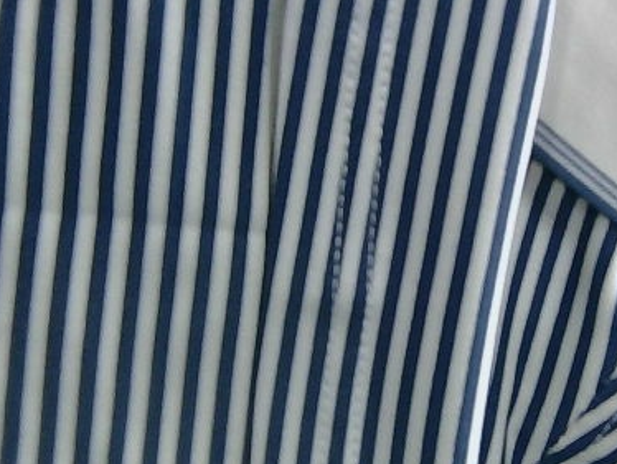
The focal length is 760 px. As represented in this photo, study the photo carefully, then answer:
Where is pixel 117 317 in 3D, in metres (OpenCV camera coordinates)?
(-0.034, 0.016, 0.143)

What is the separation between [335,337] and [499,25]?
0.064 m

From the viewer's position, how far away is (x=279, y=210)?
143 mm

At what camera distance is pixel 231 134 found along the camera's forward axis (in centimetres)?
14.4

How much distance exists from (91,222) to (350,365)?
5.4cm

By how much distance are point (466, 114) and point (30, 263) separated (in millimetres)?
82

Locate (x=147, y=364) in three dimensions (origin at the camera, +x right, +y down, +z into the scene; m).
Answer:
(-0.029, 0.024, 0.144)

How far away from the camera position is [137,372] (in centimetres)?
14.4

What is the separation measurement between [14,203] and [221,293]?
39 mm

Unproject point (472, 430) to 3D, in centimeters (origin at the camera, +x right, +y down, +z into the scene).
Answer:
(3.1, 3.7, 14.0)

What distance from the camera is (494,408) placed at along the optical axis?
153mm

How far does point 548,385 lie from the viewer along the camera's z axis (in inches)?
6.12

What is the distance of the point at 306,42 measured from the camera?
0.462 feet

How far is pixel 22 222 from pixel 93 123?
0.022 metres

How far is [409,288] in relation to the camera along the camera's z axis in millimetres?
139

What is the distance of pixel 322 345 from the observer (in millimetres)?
142

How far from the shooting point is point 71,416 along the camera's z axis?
143 millimetres
